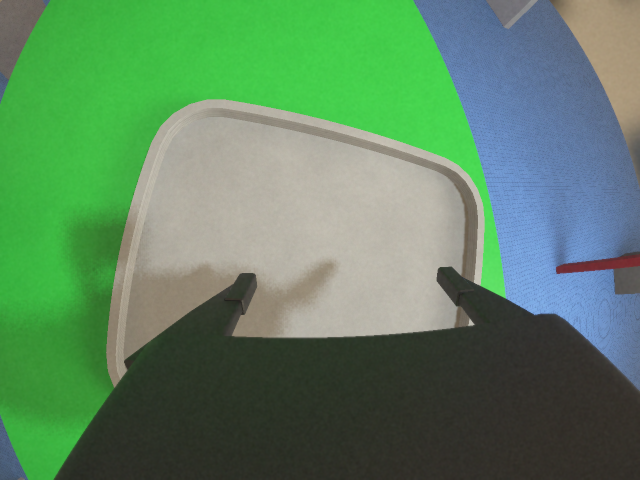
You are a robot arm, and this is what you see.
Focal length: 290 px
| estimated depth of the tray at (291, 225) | 8 inches. |
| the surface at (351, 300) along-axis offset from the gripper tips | 2 inches. |
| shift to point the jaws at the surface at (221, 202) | Left 3 inches and up 1 inch. |
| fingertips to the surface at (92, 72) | 12 inches. |
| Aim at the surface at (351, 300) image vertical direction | Down. |
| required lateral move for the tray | Left. |
